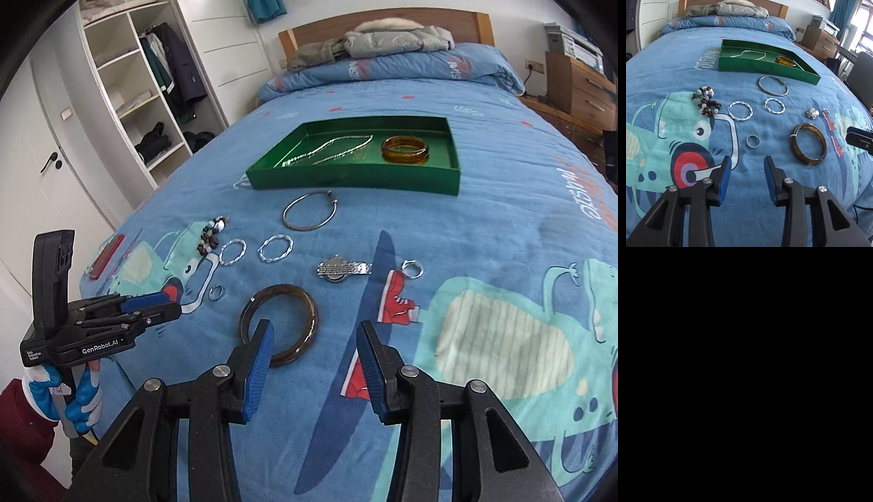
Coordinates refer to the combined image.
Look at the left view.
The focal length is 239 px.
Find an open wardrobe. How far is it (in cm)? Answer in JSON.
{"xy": [146, 96], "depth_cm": 87.4}
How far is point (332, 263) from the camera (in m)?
0.21
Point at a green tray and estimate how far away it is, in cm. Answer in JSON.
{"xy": [359, 180], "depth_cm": 27.8}
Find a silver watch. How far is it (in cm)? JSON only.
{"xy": [341, 267], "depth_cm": 20.8}
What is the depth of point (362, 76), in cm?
96.1
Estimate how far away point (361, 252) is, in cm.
22.1
